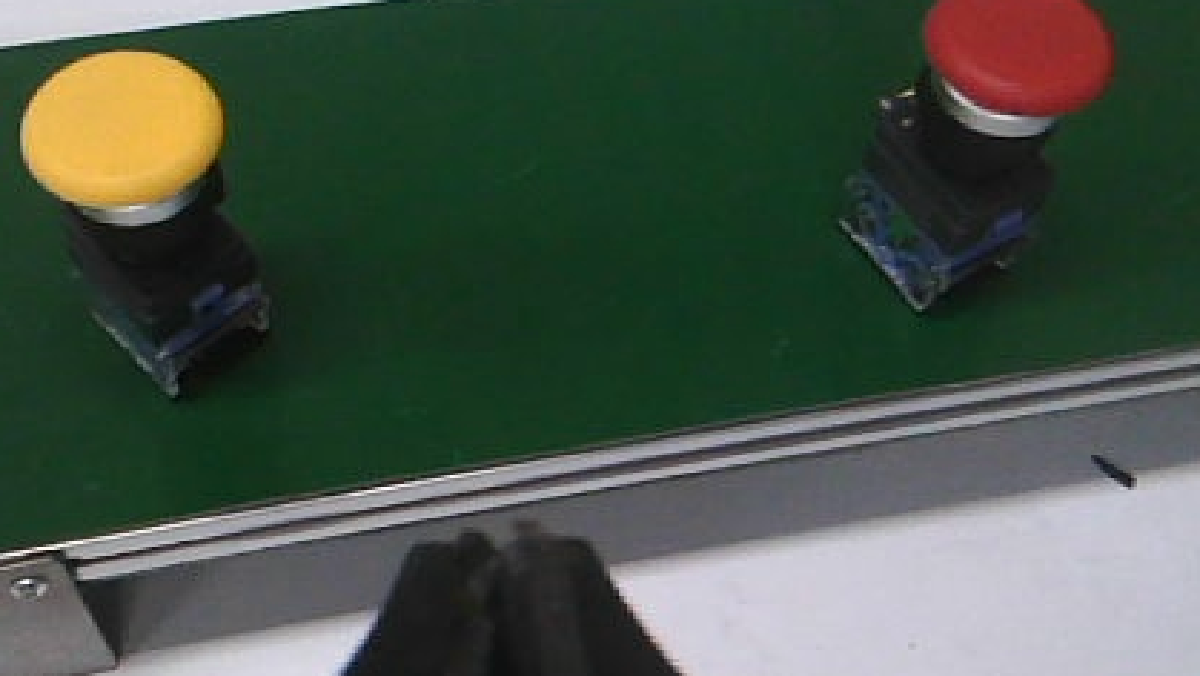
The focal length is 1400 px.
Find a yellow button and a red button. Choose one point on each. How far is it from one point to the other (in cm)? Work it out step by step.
Yellow button: pixel (124, 130), depth: about 26.6 cm
Red button: pixel (1015, 38), depth: about 29.2 cm
Gap across the image: about 17.9 cm
Depth gap = 29.2 - 26.6 = 2.6 cm
Total distance = sqrt(gap across the image^2 + depth gap^2) = sqrt(17.9^2 + 2.6^2) = 18.1 cm
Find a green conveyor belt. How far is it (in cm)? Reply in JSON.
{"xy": [536, 204], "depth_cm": 35.7}
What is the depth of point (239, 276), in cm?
30.5
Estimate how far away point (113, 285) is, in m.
0.291
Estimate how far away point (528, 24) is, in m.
0.392
